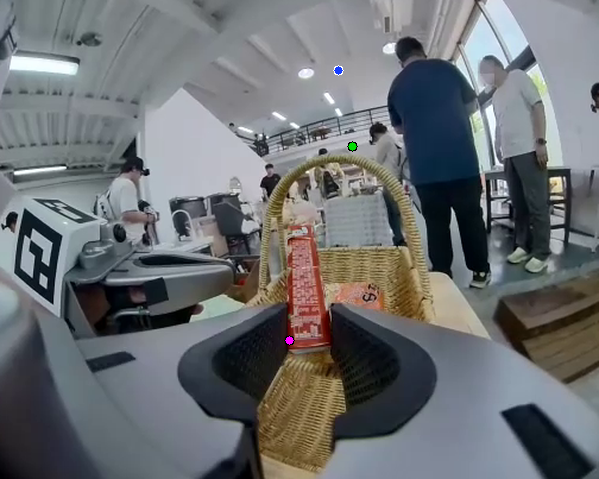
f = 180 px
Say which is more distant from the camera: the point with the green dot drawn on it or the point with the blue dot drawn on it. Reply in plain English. Comparing the point with the blue dot drawn on it and the point with the green dot drawn on it, the more distant object is the point with the green dot drawn on it.
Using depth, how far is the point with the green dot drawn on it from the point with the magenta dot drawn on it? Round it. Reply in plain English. The 3D distance between the point with the green dot drawn on it and the point with the magenta dot drawn on it comes to 20 feet.
